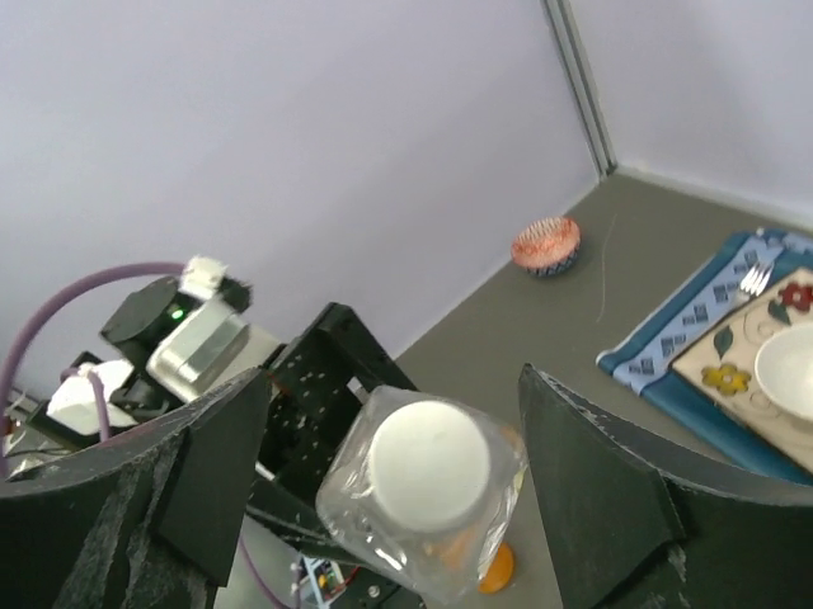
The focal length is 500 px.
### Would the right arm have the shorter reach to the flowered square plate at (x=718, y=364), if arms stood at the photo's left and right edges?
yes

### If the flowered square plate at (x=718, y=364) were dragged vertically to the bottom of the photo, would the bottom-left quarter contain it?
no

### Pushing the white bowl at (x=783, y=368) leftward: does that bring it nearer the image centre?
yes

